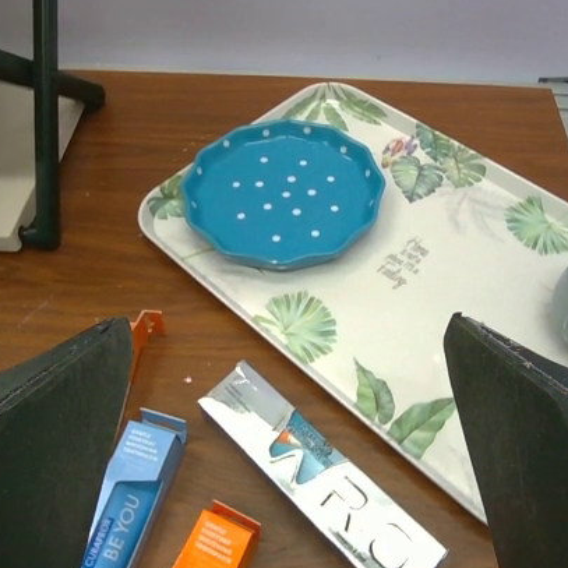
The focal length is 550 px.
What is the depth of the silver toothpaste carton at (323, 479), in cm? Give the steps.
Real span ≈ 4.3 cm
Endpoints: (298, 506), (345, 458)
Span in the image = √((345 - 298)² + (506 - 458)²) = 67 px
Depth = focal length × real span / span in the image = 550 × 4.3 / 67 = 35.3 cm
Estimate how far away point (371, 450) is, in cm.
41.0
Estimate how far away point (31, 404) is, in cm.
9.4
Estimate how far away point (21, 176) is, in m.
0.550
